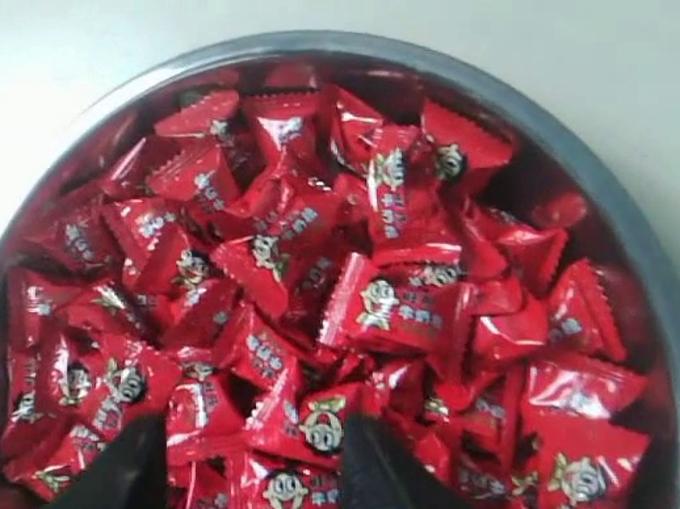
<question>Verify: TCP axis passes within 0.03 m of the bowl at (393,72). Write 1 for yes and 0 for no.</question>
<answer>0</answer>
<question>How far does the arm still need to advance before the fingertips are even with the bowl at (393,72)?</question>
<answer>Roughly 10.9 cm.</answer>
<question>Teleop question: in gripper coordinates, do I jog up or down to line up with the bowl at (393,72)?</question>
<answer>Up.</answer>
